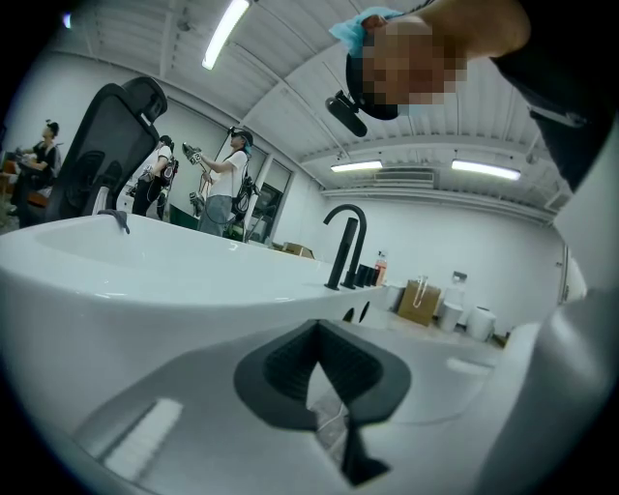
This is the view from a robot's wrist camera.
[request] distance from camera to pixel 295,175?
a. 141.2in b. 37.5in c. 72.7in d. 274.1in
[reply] a. 141.2in
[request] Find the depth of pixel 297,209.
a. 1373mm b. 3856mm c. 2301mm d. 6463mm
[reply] b. 3856mm
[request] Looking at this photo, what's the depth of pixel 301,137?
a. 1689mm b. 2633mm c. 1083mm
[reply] b. 2633mm
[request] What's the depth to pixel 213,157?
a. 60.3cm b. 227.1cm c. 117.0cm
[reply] b. 227.1cm
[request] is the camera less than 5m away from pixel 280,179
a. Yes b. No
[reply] a. Yes
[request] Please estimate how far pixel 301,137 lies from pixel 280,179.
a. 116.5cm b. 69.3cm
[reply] a. 116.5cm
